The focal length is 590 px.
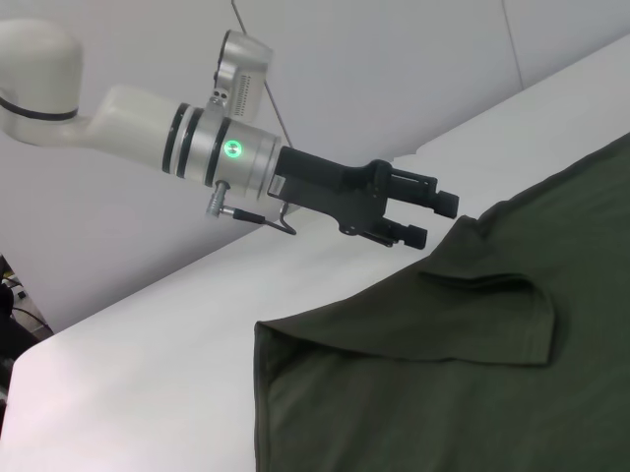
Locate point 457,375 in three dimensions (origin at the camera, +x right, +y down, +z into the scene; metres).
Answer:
(0.092, 0.092, 0.403)

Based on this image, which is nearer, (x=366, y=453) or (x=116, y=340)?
(x=366, y=453)

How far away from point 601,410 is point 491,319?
4.64 inches

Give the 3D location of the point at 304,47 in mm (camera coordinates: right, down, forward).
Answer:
(-22, -264, 828)

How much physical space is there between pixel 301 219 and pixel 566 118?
364 mm

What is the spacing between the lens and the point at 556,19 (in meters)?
0.956

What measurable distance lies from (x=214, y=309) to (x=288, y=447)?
0.282 m

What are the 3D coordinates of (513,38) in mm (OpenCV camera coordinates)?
(301, -311, 938)

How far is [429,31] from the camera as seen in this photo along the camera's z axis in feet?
2.907

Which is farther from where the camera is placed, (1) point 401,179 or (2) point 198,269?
(2) point 198,269

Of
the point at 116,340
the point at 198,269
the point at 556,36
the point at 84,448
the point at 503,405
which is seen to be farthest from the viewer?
the point at 556,36

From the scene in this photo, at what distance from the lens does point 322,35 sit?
2.729ft

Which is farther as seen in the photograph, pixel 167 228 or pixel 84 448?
pixel 167 228

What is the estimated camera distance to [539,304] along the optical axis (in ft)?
1.436

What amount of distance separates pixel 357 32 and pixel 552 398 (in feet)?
2.075

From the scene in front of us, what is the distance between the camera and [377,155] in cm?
91.0

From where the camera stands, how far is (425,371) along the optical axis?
42.0 cm

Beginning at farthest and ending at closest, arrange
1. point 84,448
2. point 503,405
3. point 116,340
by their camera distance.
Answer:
point 116,340 > point 84,448 > point 503,405

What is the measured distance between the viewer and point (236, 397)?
49.2cm

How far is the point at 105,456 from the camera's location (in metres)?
0.487

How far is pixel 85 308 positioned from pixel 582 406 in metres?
0.671

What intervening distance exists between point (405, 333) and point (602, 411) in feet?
0.530

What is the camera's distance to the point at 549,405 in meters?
0.350
